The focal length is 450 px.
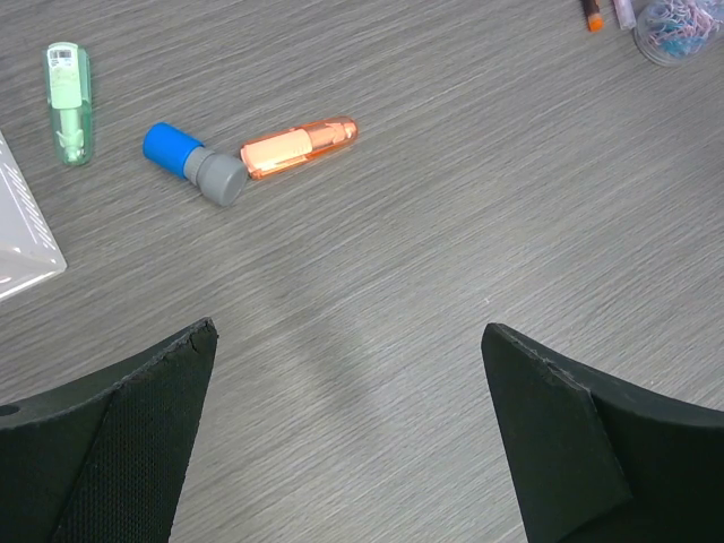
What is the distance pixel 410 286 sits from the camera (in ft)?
1.050

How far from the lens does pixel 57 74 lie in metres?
0.295

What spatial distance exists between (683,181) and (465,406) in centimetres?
26.5

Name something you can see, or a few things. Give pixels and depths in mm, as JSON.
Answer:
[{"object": "orange marker", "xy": [296, 147], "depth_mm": 310}]

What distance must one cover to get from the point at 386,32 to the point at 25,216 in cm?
28.6

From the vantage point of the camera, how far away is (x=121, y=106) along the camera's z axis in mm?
311

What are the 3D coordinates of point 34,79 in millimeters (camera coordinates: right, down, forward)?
(-228, -135, 305)

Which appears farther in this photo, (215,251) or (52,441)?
(215,251)

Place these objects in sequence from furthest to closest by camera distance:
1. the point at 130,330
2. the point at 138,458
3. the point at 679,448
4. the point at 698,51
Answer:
the point at 698,51 → the point at 130,330 → the point at 138,458 → the point at 679,448

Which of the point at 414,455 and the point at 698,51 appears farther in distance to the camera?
the point at 698,51

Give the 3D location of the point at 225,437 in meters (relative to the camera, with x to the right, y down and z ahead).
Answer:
(-0.089, 0.106, 0.287)

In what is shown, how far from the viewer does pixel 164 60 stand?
321mm

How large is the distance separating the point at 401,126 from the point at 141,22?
20.5 cm

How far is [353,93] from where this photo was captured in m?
0.337

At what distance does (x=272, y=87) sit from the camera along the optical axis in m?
0.329

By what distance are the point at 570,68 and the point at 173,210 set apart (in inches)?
13.25

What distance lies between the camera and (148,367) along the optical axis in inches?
3.94

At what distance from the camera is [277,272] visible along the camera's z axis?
308mm
